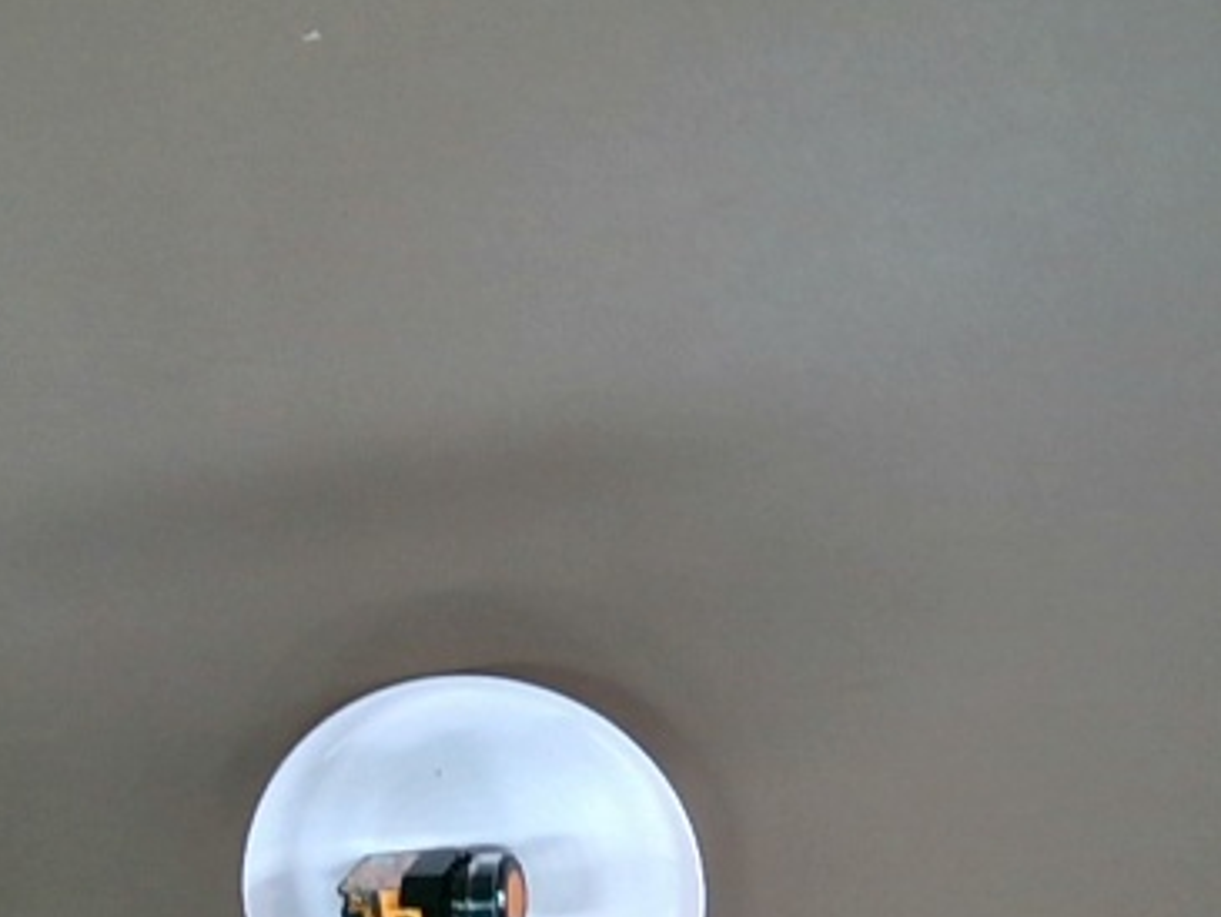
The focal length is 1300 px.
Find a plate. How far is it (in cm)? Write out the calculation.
Position in the image: (322, 828)
Edges: (242, 893), (707, 893)
Size in pixels = 707 − 242 = 465 px
Actual size ≈ 18.7 cm
Depth = focal length × actual size / size in pixels = 1300 × 18.7 / 465 = 52.3 cm
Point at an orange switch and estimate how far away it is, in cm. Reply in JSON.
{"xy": [443, 898], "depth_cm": 49.5}
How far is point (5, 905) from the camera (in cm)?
54.3
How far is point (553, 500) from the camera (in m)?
0.500
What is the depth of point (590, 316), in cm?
48.4
